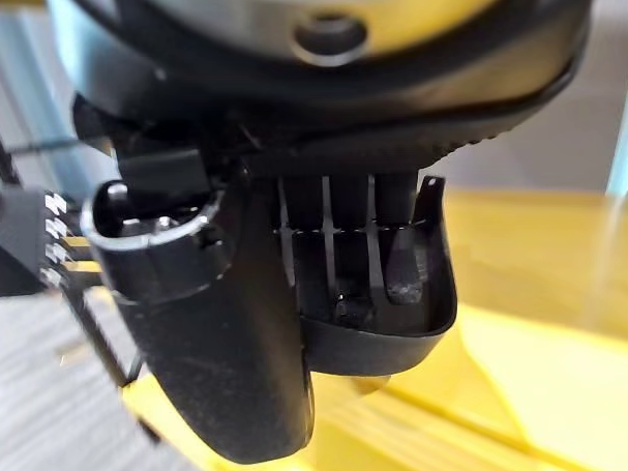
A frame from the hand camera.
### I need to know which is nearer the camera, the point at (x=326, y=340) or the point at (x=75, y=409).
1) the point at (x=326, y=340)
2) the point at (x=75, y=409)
1)

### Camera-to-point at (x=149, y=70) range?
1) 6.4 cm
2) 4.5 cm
2)

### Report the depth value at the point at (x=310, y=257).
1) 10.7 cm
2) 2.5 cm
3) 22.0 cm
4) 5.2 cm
1)

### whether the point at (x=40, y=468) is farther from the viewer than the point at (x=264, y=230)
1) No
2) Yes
2)

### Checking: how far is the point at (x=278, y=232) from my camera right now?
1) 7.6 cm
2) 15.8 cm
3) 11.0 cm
3)

